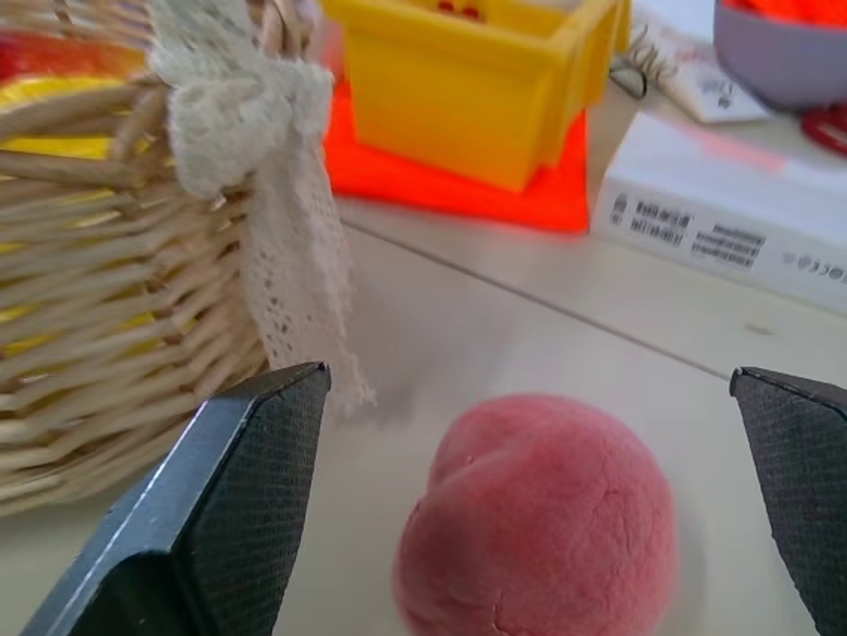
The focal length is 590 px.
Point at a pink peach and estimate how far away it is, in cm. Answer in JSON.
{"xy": [537, 537], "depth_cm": 12.0}
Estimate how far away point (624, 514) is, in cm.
12.7
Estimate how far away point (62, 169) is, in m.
0.11
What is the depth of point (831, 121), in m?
0.40
